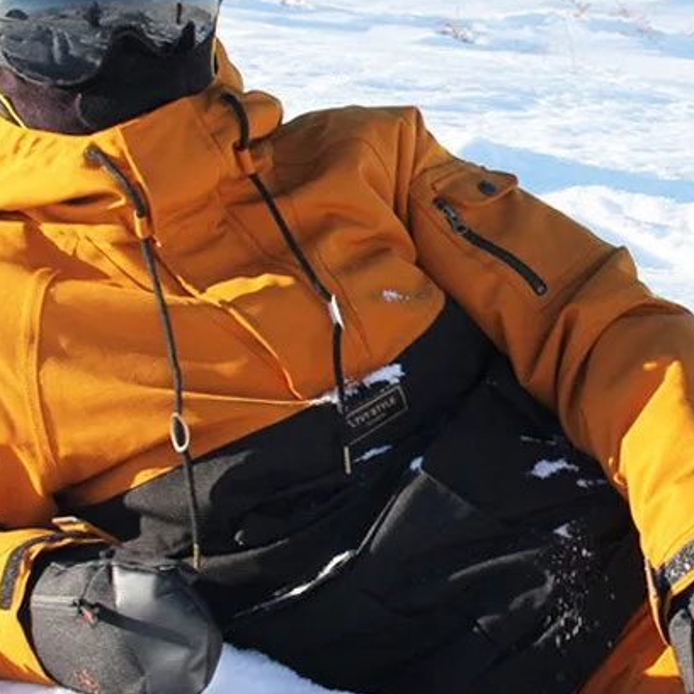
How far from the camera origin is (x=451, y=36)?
8.04 m

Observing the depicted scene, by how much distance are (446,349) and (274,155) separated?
405 millimetres

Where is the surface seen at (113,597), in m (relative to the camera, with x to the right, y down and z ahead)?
(-0.28, 0.30, 1.85)

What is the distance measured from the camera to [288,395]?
2.12 meters

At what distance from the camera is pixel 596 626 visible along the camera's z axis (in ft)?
6.94

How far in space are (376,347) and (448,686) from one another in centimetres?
47

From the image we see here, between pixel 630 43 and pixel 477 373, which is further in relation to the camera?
pixel 630 43

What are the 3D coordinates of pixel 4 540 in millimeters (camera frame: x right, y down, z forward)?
(-453, 255, 2026)

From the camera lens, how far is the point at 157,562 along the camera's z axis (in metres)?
1.89

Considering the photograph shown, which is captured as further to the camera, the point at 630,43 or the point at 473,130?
the point at 630,43

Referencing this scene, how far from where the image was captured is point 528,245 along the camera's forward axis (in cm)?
225

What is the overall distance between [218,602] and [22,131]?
718mm

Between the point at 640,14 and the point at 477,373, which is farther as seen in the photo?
the point at 640,14

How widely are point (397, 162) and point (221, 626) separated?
74cm

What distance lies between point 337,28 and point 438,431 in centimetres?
600

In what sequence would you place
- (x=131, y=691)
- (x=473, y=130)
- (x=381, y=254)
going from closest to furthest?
(x=131, y=691) → (x=381, y=254) → (x=473, y=130)

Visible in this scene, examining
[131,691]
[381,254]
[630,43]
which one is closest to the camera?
[131,691]

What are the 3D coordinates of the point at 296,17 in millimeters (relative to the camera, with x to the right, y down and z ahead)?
(-268, -1761, 8175)

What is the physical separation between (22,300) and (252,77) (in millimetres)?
3991

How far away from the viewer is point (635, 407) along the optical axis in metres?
2.10

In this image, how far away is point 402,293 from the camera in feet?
7.19

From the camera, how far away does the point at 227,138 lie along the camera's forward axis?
7.19ft

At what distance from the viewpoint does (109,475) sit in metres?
2.15
